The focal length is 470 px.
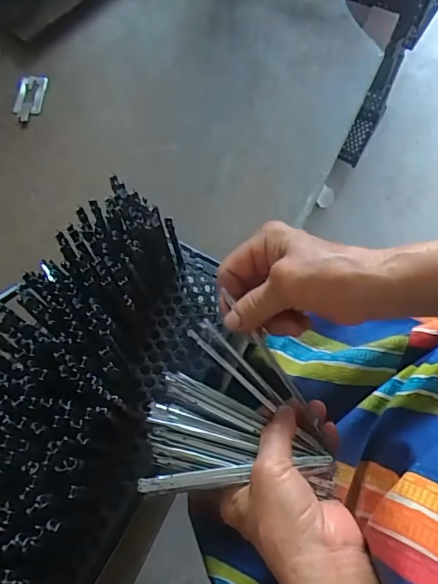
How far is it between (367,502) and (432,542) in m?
0.074

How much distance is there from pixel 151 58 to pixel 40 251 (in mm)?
282

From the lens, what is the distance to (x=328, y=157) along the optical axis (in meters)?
0.525

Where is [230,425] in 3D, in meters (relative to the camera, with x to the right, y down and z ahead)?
(0.009, 0.097, 0.341)

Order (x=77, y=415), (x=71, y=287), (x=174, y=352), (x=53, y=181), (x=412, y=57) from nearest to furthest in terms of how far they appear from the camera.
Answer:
1. (x=77, y=415)
2. (x=71, y=287)
3. (x=174, y=352)
4. (x=53, y=181)
5. (x=412, y=57)

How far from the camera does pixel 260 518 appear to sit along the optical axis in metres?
0.287

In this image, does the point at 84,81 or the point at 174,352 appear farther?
the point at 84,81

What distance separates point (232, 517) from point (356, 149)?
999mm

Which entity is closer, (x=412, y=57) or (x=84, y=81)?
(x=84, y=81)

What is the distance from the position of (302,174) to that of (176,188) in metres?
0.141

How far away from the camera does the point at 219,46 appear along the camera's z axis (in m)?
0.591

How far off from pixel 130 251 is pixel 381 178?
991 millimetres

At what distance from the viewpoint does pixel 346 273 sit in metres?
0.295

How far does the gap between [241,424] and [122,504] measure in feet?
0.332

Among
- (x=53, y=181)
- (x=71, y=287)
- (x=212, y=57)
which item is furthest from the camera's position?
(x=212, y=57)

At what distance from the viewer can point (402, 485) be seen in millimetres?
267

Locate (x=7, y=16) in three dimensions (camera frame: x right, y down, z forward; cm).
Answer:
(-26.7, -34.9, 59.2)

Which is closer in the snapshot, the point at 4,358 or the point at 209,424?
the point at 4,358

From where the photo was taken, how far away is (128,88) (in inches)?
21.82

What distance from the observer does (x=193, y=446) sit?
33.4cm

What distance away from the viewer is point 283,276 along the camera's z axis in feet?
0.990

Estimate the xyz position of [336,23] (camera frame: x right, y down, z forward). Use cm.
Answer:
(15.1, -34.7, 60.4)

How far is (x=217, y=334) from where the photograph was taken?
0.379 meters
